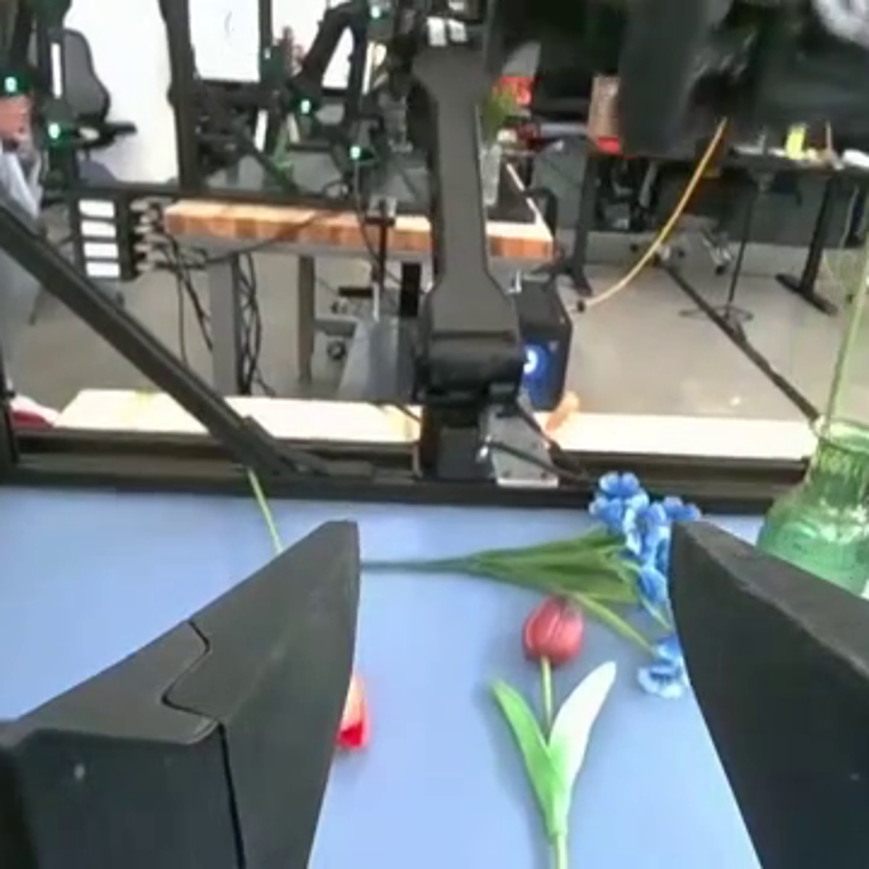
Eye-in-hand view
finger alignment to the red tulip located at 551,628 = right 4.3cm / down 21.8cm
the red tulip located at 551,628 along-axis offset from the fingertips = 29.5cm
the long leaf located at 515,708 depth value = 42.5cm
